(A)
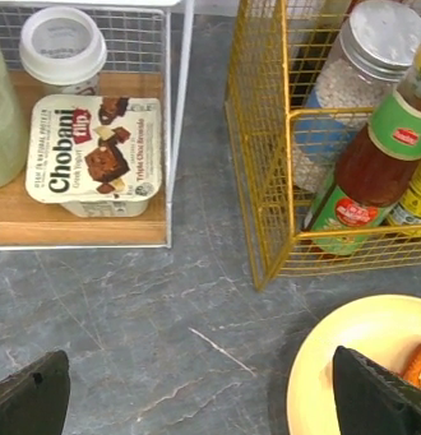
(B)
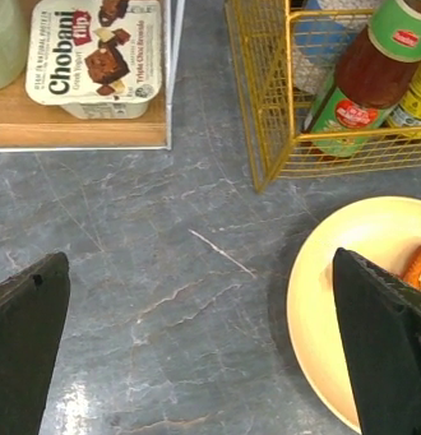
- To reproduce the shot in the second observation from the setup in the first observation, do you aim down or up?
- down
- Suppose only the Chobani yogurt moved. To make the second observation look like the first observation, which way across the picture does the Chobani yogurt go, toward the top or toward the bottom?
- toward the bottom
